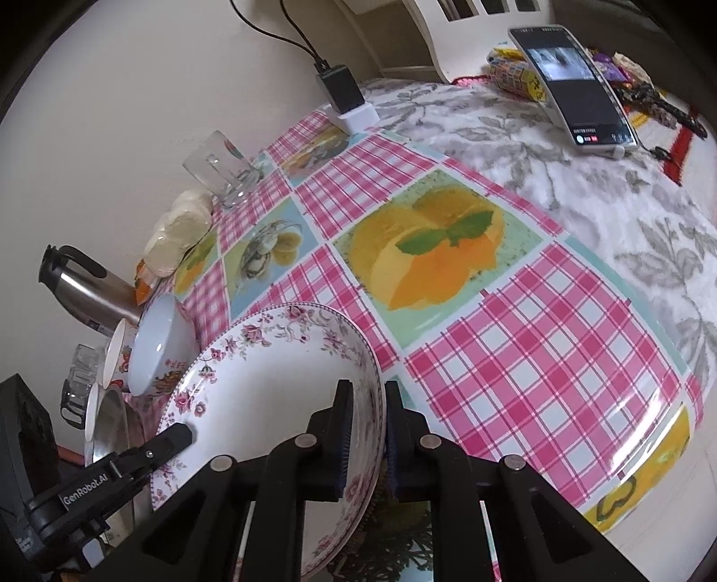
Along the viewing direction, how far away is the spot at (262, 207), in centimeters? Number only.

31.9

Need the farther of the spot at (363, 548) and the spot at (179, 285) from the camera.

spot at (179, 285)

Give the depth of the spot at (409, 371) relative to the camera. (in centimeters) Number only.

15.0

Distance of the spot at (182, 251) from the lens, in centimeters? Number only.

39.2

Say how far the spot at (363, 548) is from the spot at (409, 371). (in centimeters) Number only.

10.7

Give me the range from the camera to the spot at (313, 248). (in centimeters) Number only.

23.4

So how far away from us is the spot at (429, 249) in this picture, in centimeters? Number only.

17.8

